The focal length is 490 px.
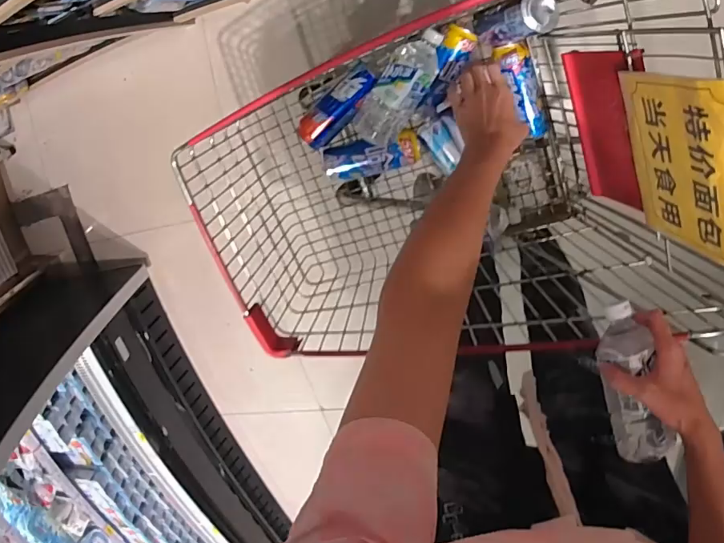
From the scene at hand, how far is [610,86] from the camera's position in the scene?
527mm

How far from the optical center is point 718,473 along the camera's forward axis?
0.383m

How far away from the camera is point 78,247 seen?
165.0 cm

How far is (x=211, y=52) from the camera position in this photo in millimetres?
1262

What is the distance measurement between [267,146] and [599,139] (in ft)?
1.831

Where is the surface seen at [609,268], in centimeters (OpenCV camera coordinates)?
(36.9, -0.2, 67.5)

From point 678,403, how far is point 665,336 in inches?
3.08

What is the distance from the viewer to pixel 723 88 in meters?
0.338

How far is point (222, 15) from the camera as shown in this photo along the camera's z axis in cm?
117.3

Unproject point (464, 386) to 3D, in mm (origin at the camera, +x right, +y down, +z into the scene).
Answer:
(143, 167, 690)

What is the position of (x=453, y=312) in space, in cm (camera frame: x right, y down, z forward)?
(7.7, 3.5, 41.4)

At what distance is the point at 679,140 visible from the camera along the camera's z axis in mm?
429

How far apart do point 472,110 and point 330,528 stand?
1.785 ft

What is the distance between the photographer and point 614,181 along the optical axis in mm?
616

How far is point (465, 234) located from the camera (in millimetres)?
461

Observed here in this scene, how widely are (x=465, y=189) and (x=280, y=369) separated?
1.391 m
